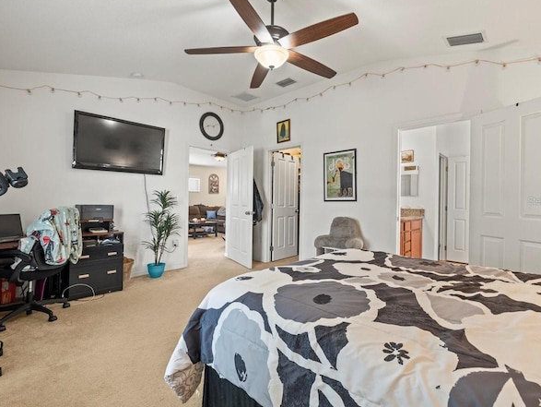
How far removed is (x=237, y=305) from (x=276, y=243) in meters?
3.99

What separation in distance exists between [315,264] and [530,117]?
2.39 metres

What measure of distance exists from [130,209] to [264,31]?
3146 mm

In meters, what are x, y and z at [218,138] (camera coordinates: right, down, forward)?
(-0.91, -1.14, 5.12)

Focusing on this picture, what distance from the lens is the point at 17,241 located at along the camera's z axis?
2846 mm

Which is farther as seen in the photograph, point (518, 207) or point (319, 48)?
point (319, 48)

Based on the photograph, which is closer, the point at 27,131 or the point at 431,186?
the point at 27,131

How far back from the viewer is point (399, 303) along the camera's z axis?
1.16 metres

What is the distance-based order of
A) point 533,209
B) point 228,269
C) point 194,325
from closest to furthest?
point 194,325, point 533,209, point 228,269

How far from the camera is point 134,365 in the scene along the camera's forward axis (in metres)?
2.03

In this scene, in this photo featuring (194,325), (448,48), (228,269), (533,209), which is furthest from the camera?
(228,269)

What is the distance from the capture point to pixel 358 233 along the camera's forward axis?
3.86 meters

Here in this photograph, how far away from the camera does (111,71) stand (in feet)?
12.3

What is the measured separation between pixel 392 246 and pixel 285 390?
2999 millimetres

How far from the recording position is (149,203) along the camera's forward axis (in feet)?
14.2

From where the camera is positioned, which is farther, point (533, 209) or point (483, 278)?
point (533, 209)

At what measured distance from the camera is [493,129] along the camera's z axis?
9.00ft

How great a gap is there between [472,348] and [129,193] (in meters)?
4.25

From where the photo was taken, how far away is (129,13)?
2530mm

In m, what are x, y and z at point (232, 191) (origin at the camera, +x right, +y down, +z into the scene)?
(-0.67, -0.21, 5.17)

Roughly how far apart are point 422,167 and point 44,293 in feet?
18.6

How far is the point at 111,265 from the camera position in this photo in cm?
354

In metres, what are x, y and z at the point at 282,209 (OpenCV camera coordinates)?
(0.23, 0.10, 5.33)
